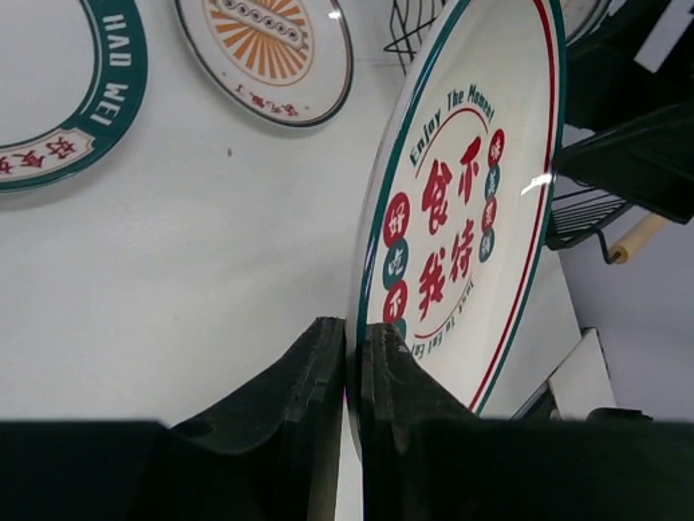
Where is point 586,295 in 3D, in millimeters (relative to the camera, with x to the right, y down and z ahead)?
(387, 56, 825)

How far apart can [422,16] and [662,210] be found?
43.8 centimetres

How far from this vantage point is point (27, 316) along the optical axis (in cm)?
30.0

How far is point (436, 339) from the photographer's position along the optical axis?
0.731 feet

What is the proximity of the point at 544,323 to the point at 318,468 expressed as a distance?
681 millimetres

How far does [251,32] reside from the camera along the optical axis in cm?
43.6

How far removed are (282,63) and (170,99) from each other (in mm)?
114

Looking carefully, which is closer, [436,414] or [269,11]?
[436,414]

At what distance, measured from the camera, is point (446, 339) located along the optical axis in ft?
0.757

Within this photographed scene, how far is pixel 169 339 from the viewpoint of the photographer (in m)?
0.353

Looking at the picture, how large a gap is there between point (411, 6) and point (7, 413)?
0.554 meters

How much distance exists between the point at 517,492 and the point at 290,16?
49.9 centimetres

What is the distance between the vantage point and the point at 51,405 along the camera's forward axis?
0.300 metres

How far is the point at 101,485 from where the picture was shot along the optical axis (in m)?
0.031

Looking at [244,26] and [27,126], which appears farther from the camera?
[244,26]

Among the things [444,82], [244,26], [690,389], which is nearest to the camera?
[444,82]

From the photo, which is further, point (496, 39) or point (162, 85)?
point (162, 85)

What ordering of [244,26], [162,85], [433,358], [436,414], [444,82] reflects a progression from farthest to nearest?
[244,26], [162,85], [433,358], [444,82], [436,414]

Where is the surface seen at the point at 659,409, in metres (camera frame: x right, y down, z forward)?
(0.498, 0.237, 0.797)

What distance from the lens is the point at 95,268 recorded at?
1.079 ft

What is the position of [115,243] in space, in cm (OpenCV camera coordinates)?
(-14.7, -1.1, 34.0)

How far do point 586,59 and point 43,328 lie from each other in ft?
1.161

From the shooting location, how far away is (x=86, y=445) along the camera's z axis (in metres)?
0.033
